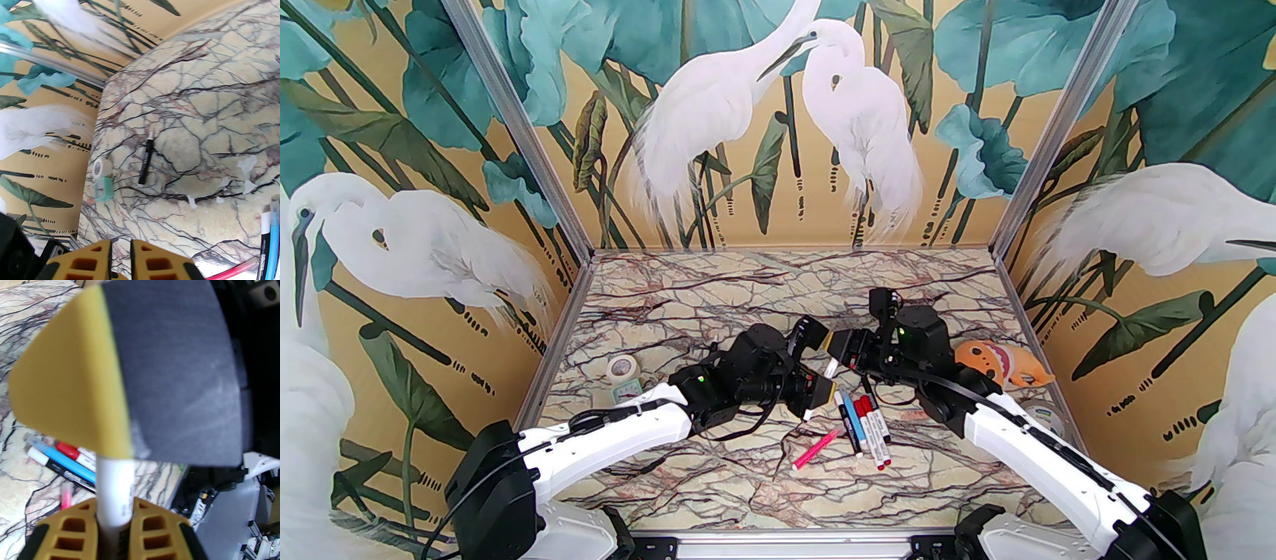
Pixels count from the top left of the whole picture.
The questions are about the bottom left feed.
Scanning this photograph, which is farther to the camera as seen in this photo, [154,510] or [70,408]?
[154,510]

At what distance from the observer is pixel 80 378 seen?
0.03m

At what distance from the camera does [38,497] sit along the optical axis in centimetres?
21.5

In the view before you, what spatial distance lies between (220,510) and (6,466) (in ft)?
1.79

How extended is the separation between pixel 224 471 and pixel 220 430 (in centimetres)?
33.5

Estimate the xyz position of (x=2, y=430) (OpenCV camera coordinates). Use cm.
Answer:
(-20.5, 1.9, 21.6)

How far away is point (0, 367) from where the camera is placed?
0.796 ft

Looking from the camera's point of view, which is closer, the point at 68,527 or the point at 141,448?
the point at 141,448

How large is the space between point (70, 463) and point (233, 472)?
0.29 meters

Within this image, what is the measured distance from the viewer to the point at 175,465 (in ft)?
1.32

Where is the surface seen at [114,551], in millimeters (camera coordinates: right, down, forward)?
(-8, 59, 64)

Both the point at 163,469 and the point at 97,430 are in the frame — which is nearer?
the point at 97,430

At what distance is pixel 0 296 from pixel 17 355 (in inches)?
9.81

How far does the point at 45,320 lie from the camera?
0.35 meters

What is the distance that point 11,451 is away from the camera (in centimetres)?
21.5

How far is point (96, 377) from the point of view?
29mm

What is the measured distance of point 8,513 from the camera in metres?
0.18
